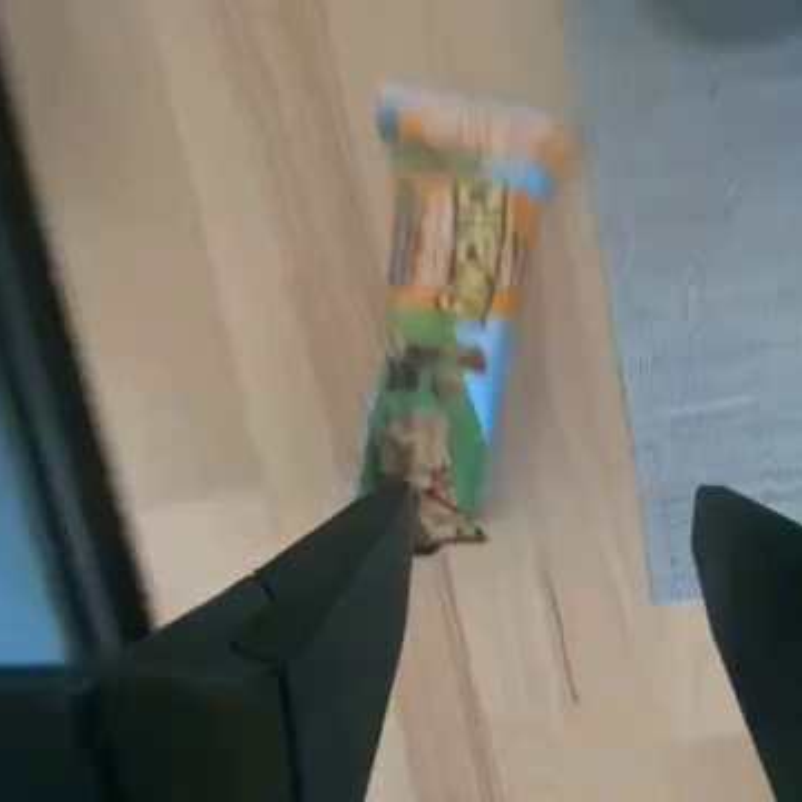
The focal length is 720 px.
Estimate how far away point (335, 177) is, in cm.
18.4
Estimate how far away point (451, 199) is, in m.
0.173
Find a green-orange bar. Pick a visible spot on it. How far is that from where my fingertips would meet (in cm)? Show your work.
Where the fingertips would meet: at (560, 525), depth ≈ 10.9 cm
Green-orange bar: at (446, 290), depth ≈ 17.1 cm
Forward = object depth - fingertip depth = 17.1 - 10.9 = 6.2 cm
Right of the fingertips ≈ -2.1 cm
Down from the fingertips ≈ -4.5 cm
Distance = √(forward² + right² + down²) = √(6.2² + (-2.1)² + (-4.5)²) = 7.9 cm
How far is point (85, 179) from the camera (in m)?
0.195
